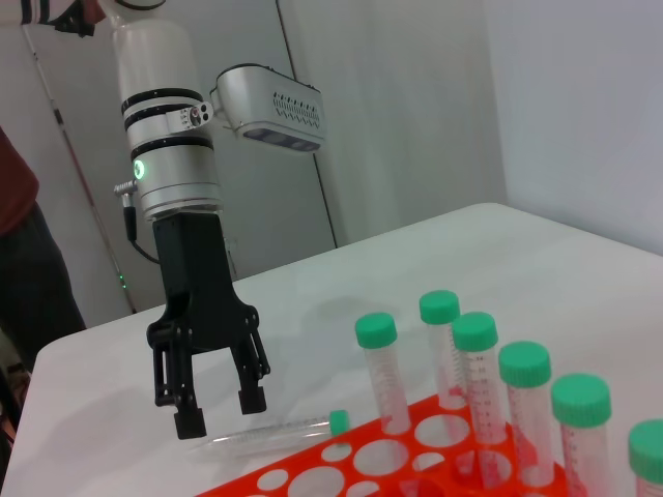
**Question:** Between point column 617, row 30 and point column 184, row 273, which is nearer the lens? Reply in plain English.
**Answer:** Checking point column 184, row 273 against point column 617, row 30, the one with less depth is point column 184, row 273.

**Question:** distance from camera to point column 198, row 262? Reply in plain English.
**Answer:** The depth of point column 198, row 262 is 0.418 metres.

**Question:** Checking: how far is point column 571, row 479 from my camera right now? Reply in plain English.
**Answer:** From where the picture was taken, point column 571, row 479 is about 0.249 metres away.

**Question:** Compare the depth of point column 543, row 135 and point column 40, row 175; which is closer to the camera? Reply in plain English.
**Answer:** Measured from the camera, the closer of point column 543, row 135 and point column 40, row 175 is point column 543, row 135.

